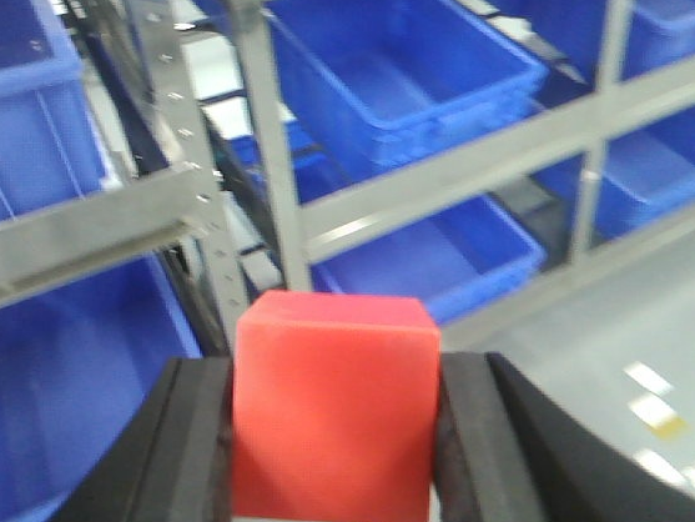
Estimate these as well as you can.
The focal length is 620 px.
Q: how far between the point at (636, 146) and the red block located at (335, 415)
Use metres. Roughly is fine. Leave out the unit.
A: 1.8
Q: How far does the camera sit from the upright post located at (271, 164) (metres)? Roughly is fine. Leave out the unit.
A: 0.8
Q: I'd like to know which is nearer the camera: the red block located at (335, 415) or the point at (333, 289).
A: red block located at (335, 415)
